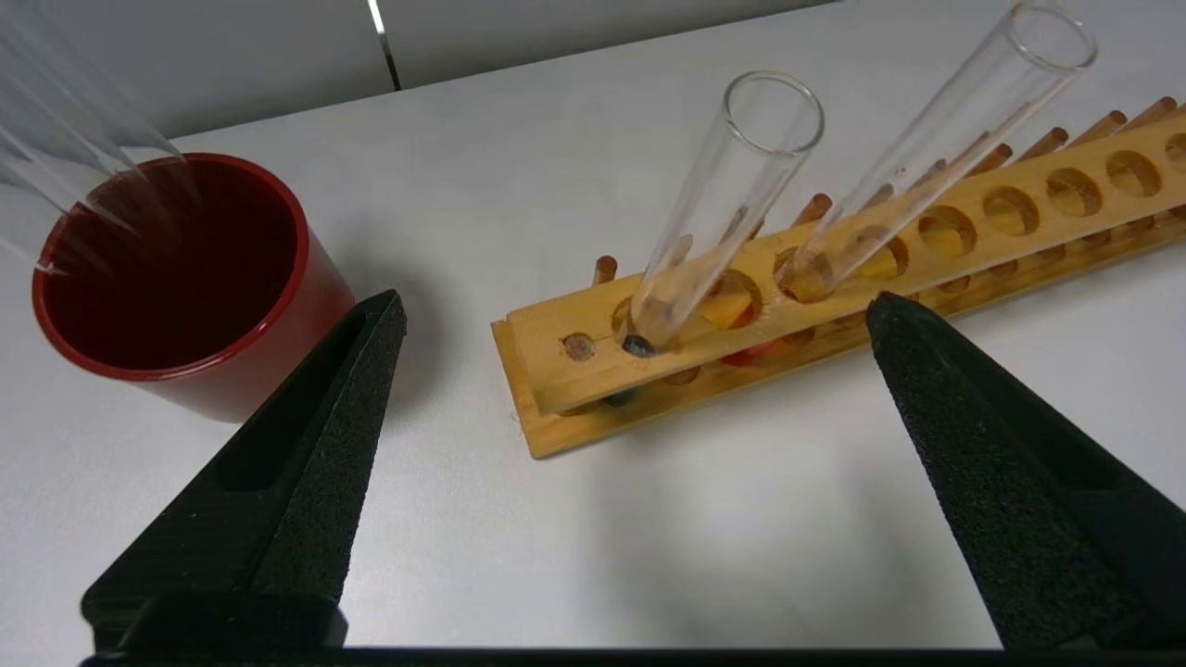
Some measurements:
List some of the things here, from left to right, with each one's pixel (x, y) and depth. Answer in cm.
red cup: [208, 311]; 24.8 cm
wooden test tube rack: [995, 235]; 21.6 cm
clear glass test tube: [1038, 49]; 11.1 cm

